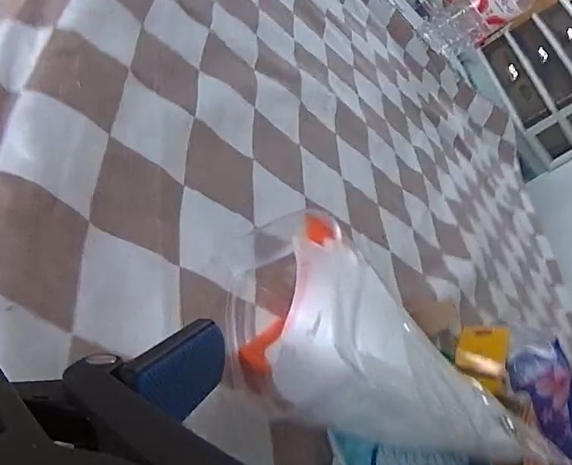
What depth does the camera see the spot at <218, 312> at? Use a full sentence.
The camera sees the spot at <218, 312> at a depth of 7.8 in.
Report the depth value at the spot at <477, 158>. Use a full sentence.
The camera is separated from the spot at <477, 158> by 25.7 in.
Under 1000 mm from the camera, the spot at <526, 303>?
yes
